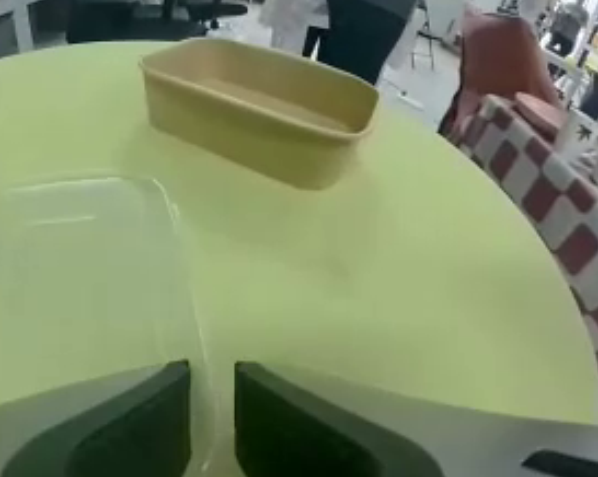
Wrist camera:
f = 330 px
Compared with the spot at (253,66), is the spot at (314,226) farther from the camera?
no
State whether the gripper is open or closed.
Slightly open
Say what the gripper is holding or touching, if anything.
The gripper doesn't appear to be holding anything.
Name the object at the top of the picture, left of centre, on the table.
An empty brown rectangular container
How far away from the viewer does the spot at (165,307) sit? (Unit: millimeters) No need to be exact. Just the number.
141
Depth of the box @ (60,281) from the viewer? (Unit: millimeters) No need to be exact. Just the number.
130
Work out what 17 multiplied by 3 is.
17 multiplied by 3 is 51.
